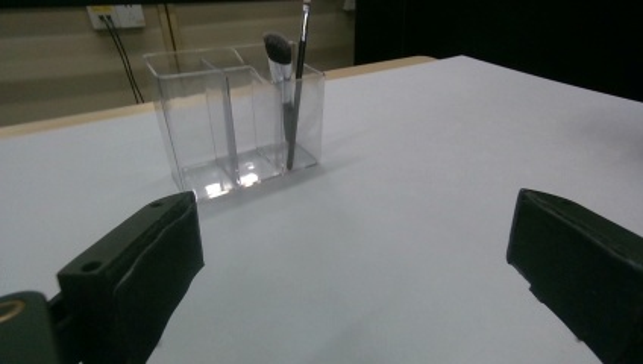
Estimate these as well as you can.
1. What's the depth of the surface at x=358, y=17 in this frame?
The camera sees the surface at x=358, y=17 at a depth of 1.377 m.
2. Depth check: is the surface at x=505, y=281 in front of the organizer at x=235, y=120 from the camera's point of view? Yes or no?
Yes.
3. What depth would a depth sensor at the camera report for the brushes at x=288, y=84?
The image puts the brushes at x=288, y=84 at a depth of 0.252 m.
4. Can you estimate how far the organizer at x=235, y=120 is from the brushes at x=288, y=84?
Taking depth into account, the brushes at x=288, y=84 and the organizer at x=235, y=120 are 0.049 m apart.
5. Depth difference? the surface at x=530, y=49 vs. the surface at x=314, y=105.
From the camera, the surface at x=530, y=49 is more distant than the surface at x=314, y=105 by 0.751 m.
